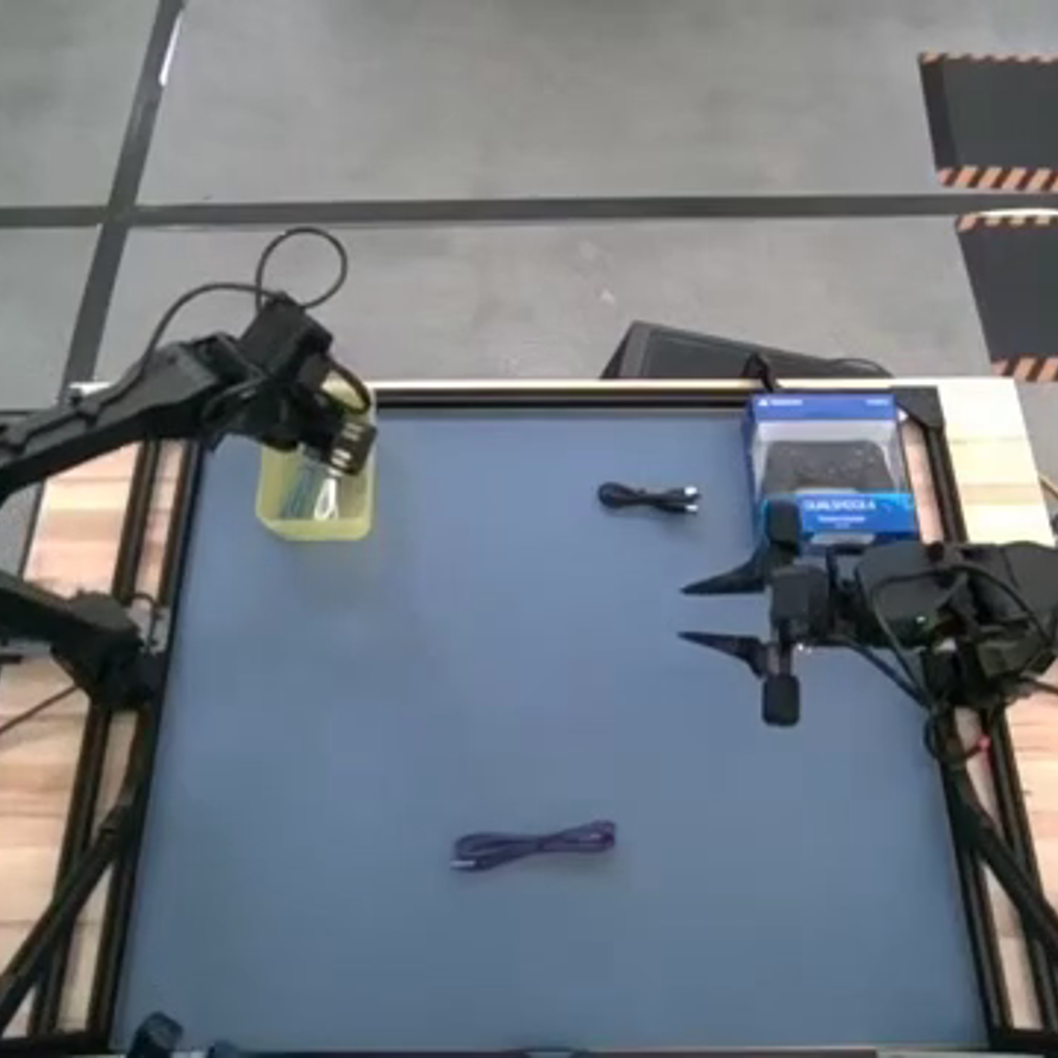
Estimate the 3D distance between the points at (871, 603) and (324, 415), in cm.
55.3
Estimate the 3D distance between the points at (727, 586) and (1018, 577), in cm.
22.3
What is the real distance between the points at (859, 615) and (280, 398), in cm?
55.5
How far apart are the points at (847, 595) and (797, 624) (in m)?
0.069
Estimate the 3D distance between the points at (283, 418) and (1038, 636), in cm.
75.1
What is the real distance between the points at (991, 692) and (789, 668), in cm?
28.4
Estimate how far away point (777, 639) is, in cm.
78.0
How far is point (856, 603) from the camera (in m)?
0.749
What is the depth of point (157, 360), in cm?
78.5
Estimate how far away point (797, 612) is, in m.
0.708
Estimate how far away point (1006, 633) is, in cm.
71.7
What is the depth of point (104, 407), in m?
0.745
